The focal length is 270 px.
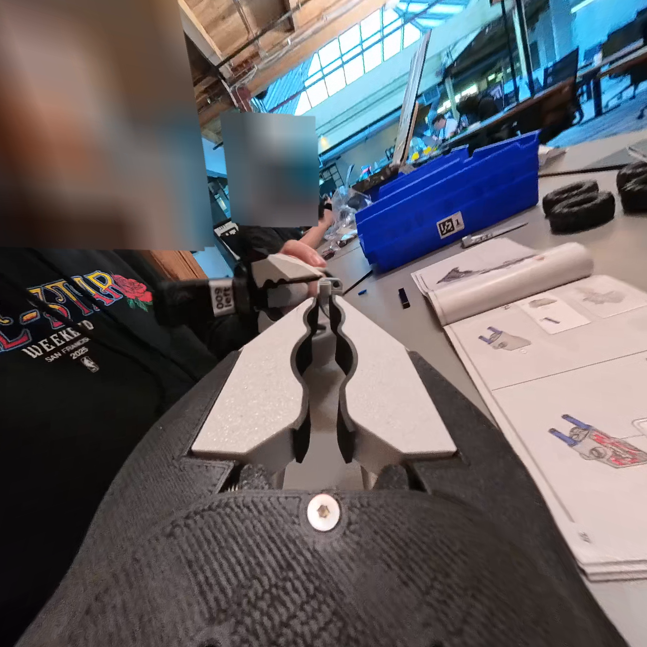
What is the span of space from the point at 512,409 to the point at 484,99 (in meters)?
4.365

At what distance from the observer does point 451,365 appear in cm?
22.5

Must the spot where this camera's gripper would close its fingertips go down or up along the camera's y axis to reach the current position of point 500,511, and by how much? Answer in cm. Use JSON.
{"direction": "down", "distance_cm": 5.1}

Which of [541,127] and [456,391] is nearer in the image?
[456,391]

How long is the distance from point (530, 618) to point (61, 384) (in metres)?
0.289

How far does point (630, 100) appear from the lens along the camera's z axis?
4046 mm

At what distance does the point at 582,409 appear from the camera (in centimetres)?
14.9

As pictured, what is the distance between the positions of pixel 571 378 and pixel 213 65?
5261 millimetres

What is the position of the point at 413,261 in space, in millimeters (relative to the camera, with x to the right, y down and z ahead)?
(160, -110, 481)

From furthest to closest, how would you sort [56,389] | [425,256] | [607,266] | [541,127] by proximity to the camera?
[541,127]
[425,256]
[607,266]
[56,389]

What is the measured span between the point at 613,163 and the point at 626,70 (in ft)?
6.288

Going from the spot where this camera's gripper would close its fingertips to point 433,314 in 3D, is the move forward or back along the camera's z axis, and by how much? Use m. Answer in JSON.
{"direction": "forward", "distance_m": 0.151}

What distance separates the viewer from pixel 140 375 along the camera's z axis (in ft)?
0.868

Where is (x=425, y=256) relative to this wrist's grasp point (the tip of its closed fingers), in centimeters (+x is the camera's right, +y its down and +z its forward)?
(17.8, -10.2, 32.1)

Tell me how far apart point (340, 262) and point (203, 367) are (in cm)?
52.2

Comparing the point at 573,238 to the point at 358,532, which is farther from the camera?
the point at 573,238

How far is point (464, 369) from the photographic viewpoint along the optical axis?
0.705 ft

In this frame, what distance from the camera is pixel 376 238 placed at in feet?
1.526

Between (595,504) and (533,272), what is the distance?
19.0cm

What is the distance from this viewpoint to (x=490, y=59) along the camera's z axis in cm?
453.4

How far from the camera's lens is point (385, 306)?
14.95 inches

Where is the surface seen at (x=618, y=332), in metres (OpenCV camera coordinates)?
(0.194, 0.006, 0.178)

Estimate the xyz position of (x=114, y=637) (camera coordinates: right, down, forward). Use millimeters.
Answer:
(-29, 43, 37)

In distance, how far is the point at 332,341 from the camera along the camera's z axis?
361 millimetres

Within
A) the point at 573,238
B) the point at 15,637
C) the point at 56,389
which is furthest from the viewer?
the point at 573,238

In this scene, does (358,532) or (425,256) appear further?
(425,256)

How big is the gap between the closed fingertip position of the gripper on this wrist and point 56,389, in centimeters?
21.9
